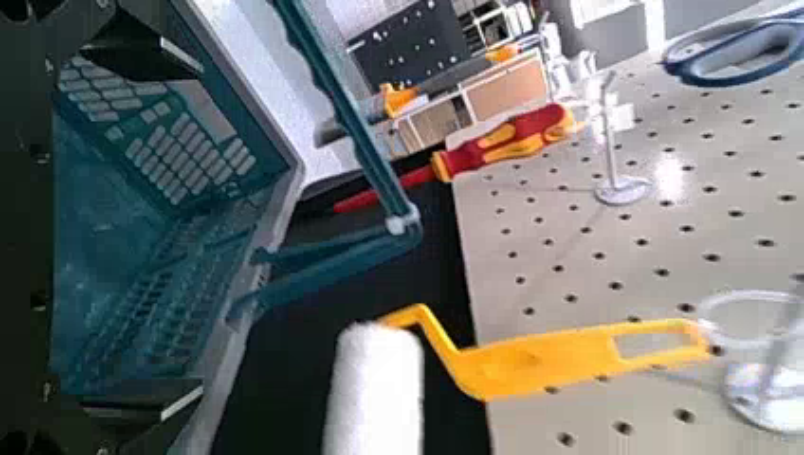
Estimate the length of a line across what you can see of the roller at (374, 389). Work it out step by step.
True span ≈ 4.2 cm
Edges: (330, 389), (421, 389)
Span in pixels = 421 - 330 = 91 px
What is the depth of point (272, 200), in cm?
33.6
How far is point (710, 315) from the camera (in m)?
0.229
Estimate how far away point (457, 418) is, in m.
0.271
